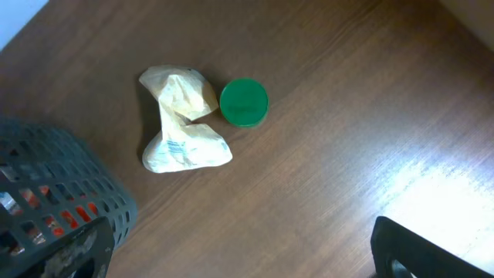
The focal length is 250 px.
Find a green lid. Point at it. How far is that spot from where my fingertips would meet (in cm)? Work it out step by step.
Where the fingertips would meet: pixel (244, 230), depth ≈ 9.5 cm
Green lid: pixel (244, 102), depth ≈ 34.0 cm
Forward = object depth - fingertip depth = 34.0 - 9.5 = 24.5 cm
Right of the fingertips ≈ 0.0 cm
Down from the fingertips ≈ -8.3 cm
Straight-line distance = sqrt(forward^2 + right^2 + down^2) = sqrt(24.5^2 + 0.0^2 + (-8.3)^2) = 25.9 cm
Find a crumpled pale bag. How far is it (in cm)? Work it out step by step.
Pixel: (181, 124)
Edge pixels: (178, 67), (188, 169)
Size in pixels = sqrt((188 - 178)^2 + (169 - 67)^2) = 102 px
Real size ≈ 15.8 cm
Depth = focal length * real size / size in pixels = 250 * 15.8 / 102 = 38.7 cm
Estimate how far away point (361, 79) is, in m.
0.412
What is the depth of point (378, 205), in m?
0.406
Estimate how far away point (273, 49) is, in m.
0.423
